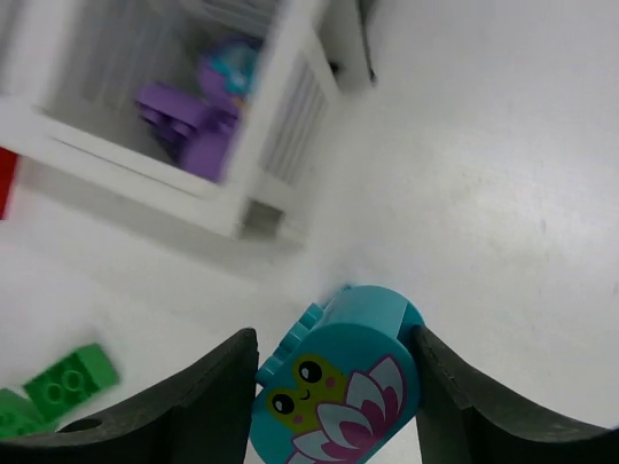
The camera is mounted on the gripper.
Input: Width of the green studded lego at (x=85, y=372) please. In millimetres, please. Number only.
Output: 29
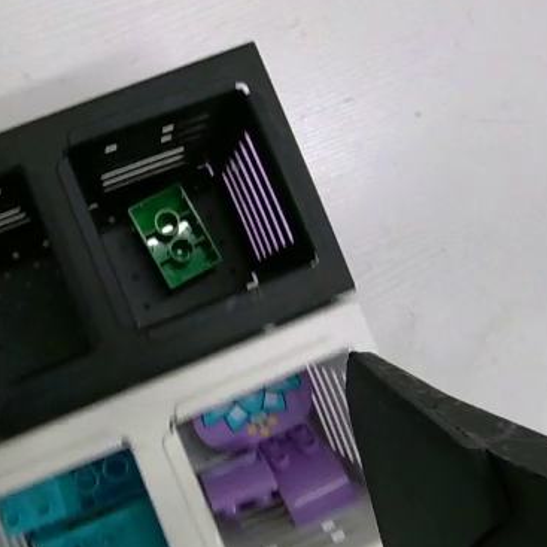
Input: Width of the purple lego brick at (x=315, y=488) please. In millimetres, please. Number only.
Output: 31
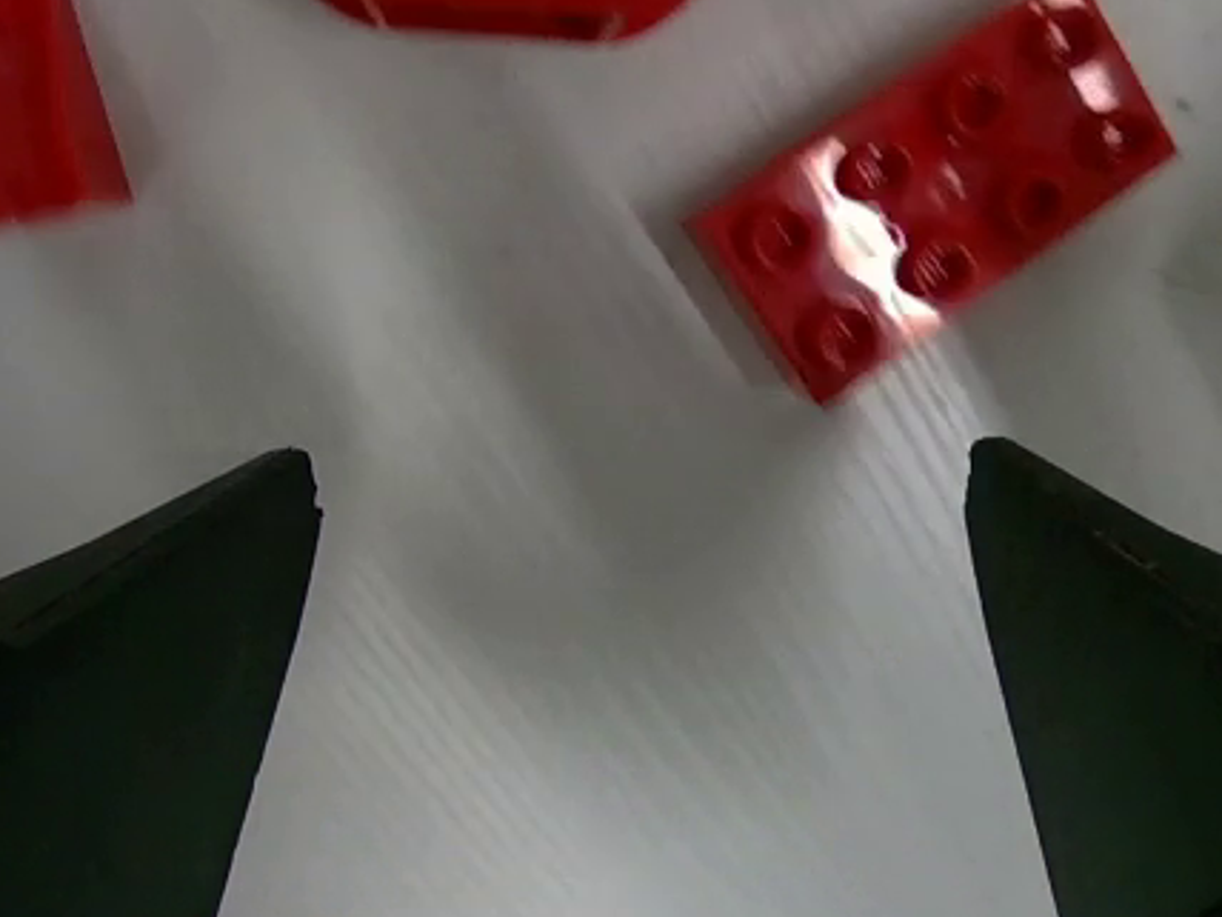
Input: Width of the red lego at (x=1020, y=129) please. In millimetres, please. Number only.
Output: 31
